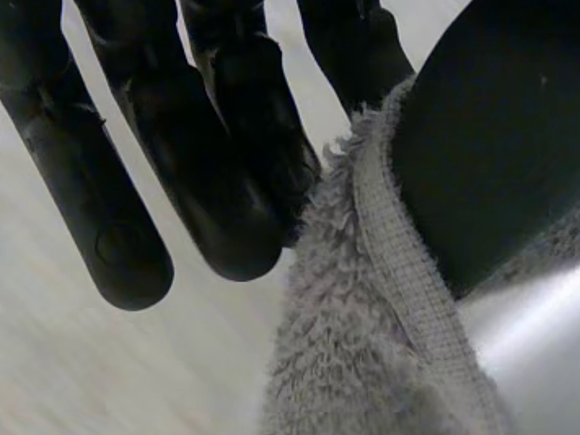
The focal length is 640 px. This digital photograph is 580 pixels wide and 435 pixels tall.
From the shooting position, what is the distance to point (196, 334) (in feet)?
2.045

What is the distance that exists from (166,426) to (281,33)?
0.423 metres

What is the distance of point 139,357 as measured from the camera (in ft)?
1.976

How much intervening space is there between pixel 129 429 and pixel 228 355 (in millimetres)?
116

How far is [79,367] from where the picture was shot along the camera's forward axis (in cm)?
58.3

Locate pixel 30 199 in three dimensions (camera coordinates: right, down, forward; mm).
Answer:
(-235, -15, 594)

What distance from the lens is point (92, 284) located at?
59.9cm

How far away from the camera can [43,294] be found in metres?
0.584

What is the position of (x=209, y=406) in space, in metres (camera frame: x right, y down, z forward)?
(-0.079, 0.186, 0.616)

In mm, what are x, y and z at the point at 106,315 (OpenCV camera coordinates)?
(-171, 92, 598)

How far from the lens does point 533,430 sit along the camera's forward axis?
53.0 cm

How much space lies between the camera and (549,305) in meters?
0.732

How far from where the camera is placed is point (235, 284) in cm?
64.5

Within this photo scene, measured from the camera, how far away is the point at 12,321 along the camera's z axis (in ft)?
1.874
